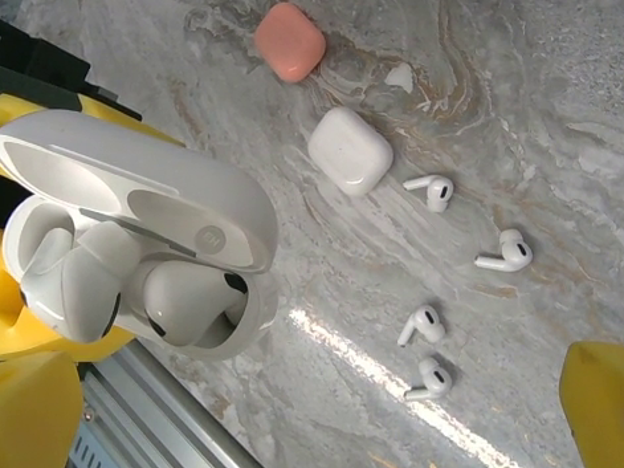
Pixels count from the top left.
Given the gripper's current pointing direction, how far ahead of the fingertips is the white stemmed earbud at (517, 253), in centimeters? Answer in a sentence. The remaining forward travel before the fingers are even with the white stemmed earbud at (517, 253) is 16.7 centimeters.
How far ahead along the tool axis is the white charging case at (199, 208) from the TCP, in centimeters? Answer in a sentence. Projected onto the approach axis, the distance from the fingertips to the white charging case at (199, 208) comes to 0.8 centimeters.
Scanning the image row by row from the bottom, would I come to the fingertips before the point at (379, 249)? Yes.
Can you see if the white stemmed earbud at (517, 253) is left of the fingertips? no
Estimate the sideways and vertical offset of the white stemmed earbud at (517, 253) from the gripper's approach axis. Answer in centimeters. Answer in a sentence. The sideways and vertical offset from the gripper's axis to the white stemmed earbud at (517, 253) is 11.1 centimeters right and 8.7 centimeters down.
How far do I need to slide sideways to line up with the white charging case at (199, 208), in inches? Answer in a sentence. The lateral move that lines the hand up with the white charging case at (199, 208) is 0.8 inches left.
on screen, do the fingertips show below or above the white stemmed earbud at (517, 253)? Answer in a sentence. In the shot, the fingertips are below the white stemmed earbud at (517, 253).
